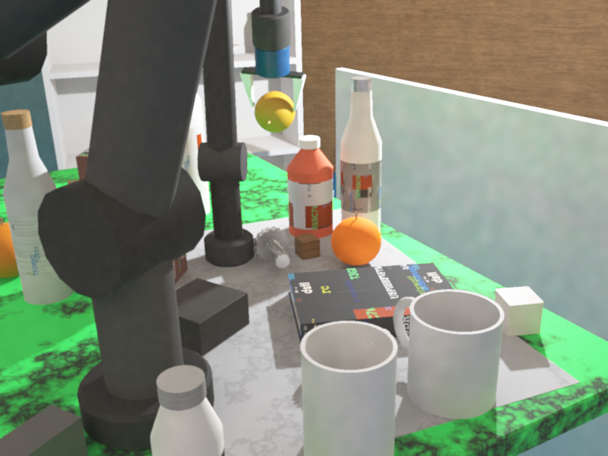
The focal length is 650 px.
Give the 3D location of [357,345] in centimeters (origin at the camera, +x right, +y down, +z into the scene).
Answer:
(4.5, 9.8, 54.3)

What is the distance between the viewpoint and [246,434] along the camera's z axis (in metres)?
0.56

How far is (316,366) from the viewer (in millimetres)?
479

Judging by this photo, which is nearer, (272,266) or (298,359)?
(298,359)

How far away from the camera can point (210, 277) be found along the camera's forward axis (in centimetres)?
85.6

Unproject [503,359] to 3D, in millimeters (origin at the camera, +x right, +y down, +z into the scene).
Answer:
(203, 133, 662)

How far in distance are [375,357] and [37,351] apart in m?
0.38

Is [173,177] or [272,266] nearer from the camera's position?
[173,177]

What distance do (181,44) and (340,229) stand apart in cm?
46.8

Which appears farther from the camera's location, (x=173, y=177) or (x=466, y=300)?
(x=466, y=300)

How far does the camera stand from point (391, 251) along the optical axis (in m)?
0.92

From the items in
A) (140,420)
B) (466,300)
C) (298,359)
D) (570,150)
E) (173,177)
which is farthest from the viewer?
(570,150)

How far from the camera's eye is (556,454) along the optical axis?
1197mm

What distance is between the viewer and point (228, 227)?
0.88 m

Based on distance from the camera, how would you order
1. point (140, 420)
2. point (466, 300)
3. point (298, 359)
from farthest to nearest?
point (298, 359)
point (466, 300)
point (140, 420)

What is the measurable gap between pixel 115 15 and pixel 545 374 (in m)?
0.50

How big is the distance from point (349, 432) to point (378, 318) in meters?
0.22

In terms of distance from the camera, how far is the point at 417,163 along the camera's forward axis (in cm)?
139.4

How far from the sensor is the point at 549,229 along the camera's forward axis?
1106mm

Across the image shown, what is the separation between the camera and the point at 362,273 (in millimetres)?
795

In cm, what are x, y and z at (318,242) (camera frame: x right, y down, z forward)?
(1.9, 1.9, 90.1)

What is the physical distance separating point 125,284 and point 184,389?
134 millimetres

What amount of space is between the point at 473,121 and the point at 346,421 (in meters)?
0.86
